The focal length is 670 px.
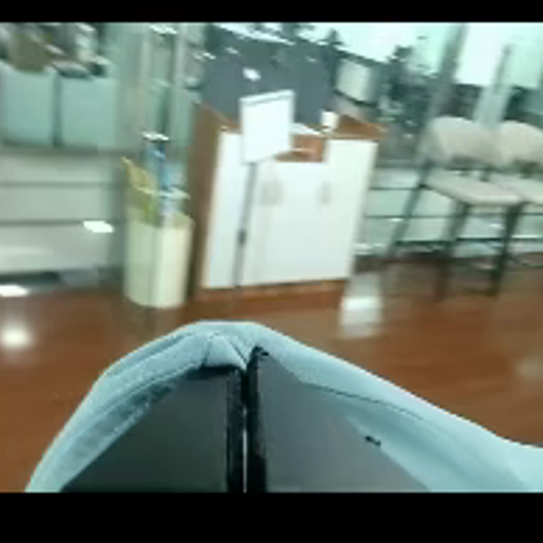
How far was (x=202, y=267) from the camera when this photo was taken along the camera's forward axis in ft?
7.134

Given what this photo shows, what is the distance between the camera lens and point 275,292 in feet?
7.993

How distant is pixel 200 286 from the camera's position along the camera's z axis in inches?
86.74

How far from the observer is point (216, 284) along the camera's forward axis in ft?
7.272

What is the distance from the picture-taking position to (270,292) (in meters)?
2.419

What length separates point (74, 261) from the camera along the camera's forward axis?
7.343 feet
